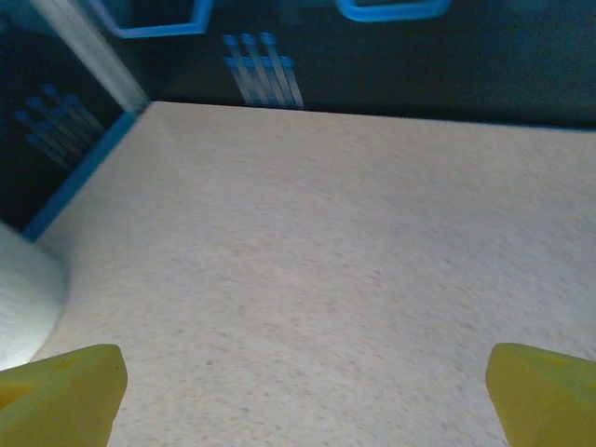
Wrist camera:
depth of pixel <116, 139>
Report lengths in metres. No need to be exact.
0.79
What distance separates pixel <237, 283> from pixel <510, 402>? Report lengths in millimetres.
408
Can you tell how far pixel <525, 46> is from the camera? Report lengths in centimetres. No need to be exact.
41
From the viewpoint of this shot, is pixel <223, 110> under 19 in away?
No
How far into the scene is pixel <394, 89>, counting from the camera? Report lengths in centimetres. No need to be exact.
53
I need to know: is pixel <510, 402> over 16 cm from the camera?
No
